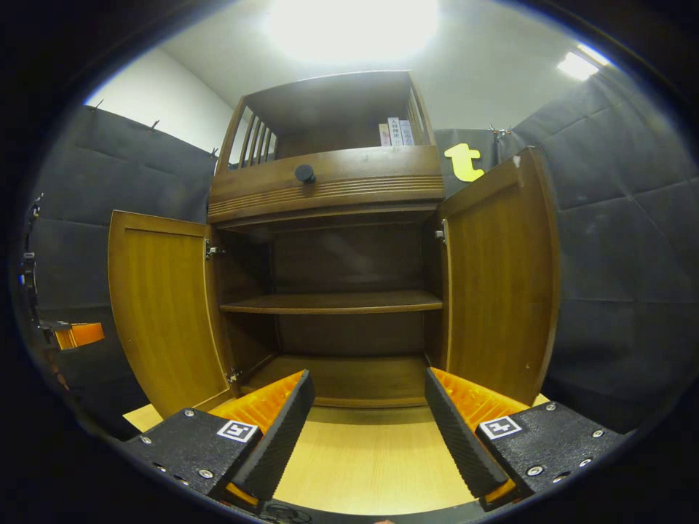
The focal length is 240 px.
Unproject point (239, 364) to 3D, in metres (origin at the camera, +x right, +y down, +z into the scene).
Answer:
(-0.325, 0.332, 0.561)

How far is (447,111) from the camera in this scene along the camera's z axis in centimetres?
113.4

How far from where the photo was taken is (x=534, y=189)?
0.556 feet

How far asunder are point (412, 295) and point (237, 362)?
0.542 meters

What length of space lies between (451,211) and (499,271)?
188mm

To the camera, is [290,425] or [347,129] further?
[347,129]

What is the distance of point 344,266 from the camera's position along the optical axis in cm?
81.3

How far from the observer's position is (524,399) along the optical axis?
165mm

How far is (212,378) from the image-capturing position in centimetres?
45.6

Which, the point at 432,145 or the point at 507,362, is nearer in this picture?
the point at 507,362

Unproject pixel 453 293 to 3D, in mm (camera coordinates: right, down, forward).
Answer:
(205, 71, 424)

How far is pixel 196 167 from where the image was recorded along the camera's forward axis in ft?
4.125

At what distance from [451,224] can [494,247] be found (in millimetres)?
162

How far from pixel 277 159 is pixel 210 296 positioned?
71.1 centimetres

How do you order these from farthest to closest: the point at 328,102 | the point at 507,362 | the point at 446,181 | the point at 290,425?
the point at 446,181, the point at 328,102, the point at 507,362, the point at 290,425

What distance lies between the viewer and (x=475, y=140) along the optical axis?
1.092 meters

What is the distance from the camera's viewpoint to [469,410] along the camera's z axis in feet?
0.259

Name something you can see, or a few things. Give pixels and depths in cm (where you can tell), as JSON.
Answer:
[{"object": "bottom board", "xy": [344, 378], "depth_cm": 62.9}, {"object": "shoe cabinet", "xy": [337, 291]}, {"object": "pale wooden floor", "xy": [367, 458]}, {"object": "round dark knob", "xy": [305, 173], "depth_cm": 44.9}]
